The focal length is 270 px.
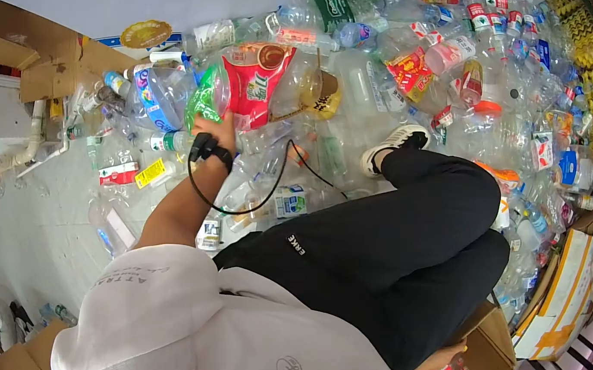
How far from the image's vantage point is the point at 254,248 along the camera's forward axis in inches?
15.60

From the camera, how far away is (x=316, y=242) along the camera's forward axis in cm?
35.6

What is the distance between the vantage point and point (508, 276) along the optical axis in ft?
2.48

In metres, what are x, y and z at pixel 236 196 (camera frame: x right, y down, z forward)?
(-0.183, 0.037, 0.804)

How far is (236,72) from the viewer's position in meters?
0.59

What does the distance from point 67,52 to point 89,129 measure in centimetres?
45.3

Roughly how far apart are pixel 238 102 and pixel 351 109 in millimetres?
319

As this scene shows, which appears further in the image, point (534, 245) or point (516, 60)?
point (534, 245)

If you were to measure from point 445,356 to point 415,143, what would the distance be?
56.1cm

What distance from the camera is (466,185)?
355mm

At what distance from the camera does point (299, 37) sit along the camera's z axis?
67.3cm

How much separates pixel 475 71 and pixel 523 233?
2.243 ft

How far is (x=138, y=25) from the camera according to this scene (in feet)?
1.81

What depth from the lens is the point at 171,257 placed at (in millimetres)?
179

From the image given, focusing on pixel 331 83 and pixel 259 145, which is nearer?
pixel 331 83

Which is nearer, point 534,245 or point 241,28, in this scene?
point 241,28

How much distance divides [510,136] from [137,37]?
117.6cm

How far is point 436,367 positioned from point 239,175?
72.4cm

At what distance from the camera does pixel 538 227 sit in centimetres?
70.2

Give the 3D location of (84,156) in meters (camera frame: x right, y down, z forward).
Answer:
(-0.898, -0.121, 0.857)

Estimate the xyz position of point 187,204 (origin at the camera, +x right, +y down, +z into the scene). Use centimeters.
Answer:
(-15.9, 2.9, 36.5)
